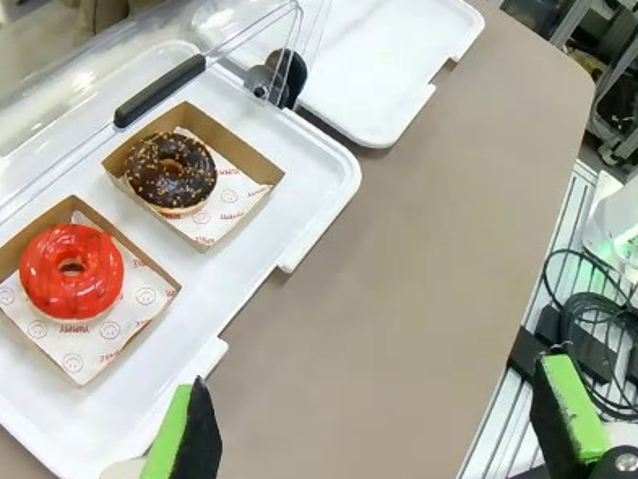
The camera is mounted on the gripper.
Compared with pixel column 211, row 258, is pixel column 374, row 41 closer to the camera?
No.
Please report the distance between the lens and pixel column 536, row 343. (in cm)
About 81 cm.
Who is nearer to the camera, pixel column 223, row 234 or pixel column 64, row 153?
Pixel column 64, row 153.
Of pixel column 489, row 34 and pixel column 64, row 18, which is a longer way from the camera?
Pixel column 64, row 18.
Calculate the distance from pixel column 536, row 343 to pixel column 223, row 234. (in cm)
About 50 cm.
